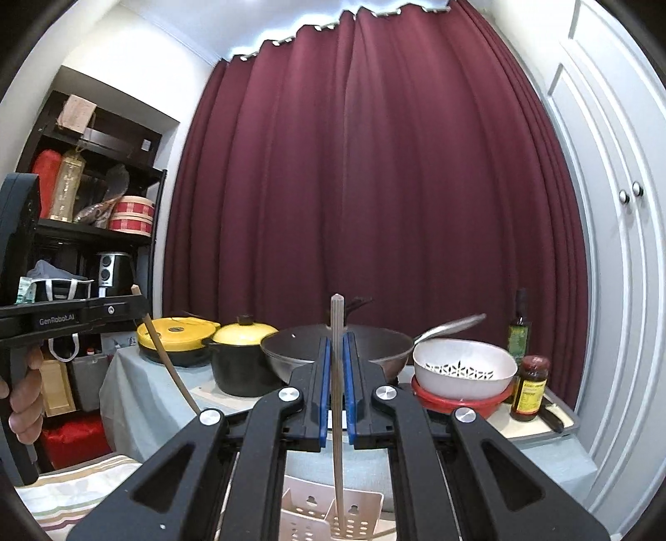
[INFO] true distance the surface at 217,278 to the surface at 251,350: 669 millimetres.
[INFO] depth to the surface at 192,241: 1092 millimetres.
[INFO] the surface at 538,288 distance from lens: 572 millimetres.
